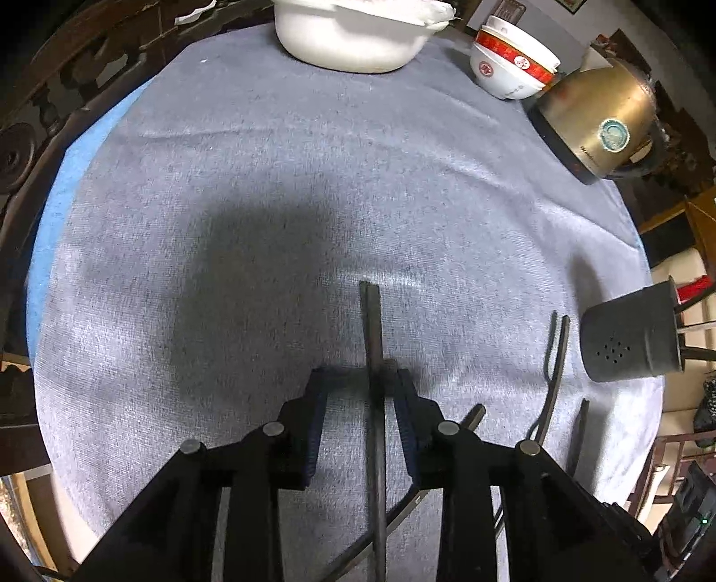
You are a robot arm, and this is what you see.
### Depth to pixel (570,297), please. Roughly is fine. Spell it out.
Nineteen centimetres

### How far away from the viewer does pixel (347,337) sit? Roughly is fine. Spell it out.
Fourteen centimetres

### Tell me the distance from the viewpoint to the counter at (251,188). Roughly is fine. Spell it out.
Fourteen centimetres

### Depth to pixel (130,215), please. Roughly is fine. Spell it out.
Twelve centimetres

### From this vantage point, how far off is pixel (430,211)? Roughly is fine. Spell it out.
Seventeen centimetres

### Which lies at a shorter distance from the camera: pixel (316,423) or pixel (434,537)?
Pixel (316,423)

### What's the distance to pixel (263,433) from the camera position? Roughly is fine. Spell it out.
Eight centimetres

